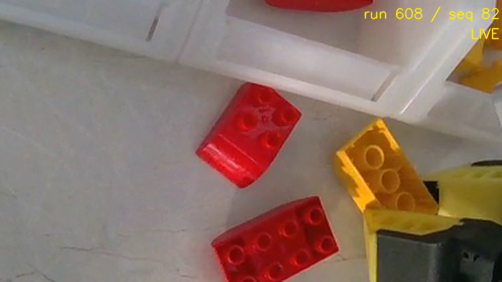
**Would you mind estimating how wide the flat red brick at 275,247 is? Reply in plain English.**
My estimate is 0.035 meters.

